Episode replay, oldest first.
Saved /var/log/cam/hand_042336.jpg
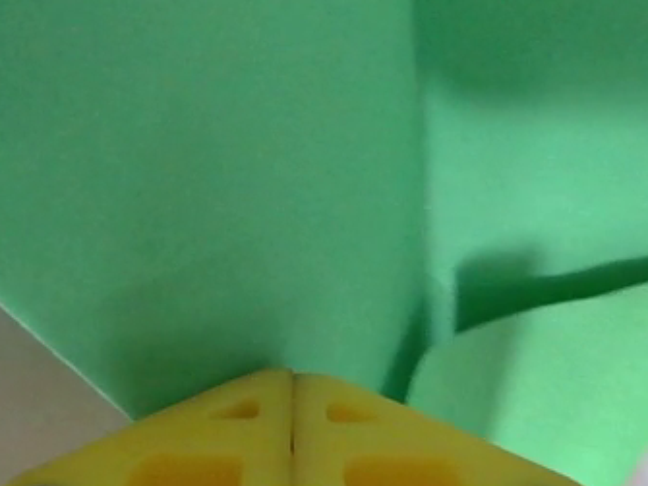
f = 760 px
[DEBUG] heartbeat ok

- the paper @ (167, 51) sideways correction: Left 13mm
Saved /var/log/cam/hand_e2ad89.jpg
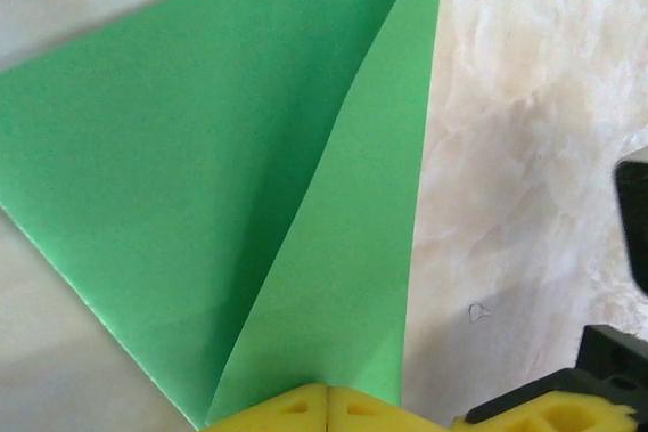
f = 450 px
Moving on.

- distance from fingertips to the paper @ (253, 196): 48mm
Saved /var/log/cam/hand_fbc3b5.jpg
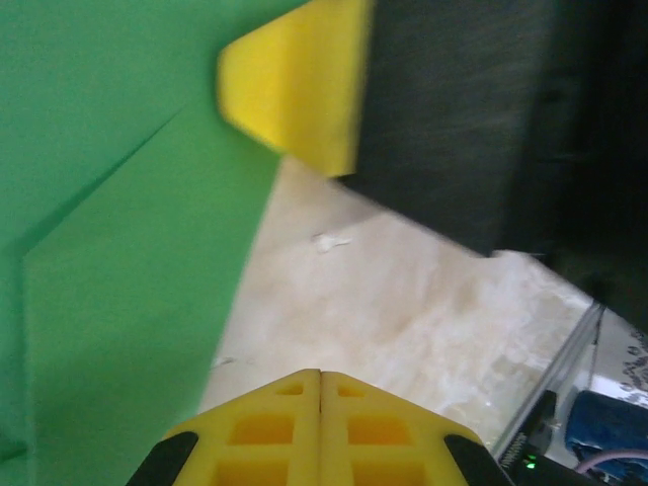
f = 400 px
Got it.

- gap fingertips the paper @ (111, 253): 56mm
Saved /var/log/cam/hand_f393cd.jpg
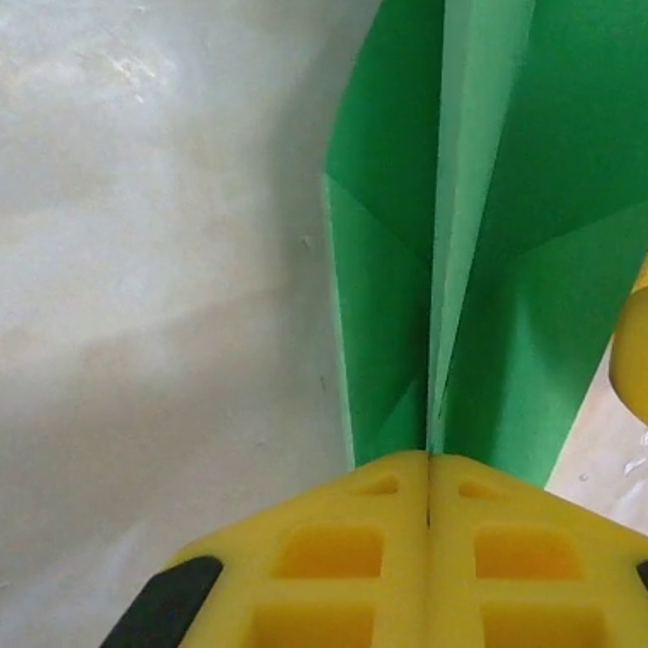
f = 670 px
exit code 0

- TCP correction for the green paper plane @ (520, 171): Right 14mm; up 36mm
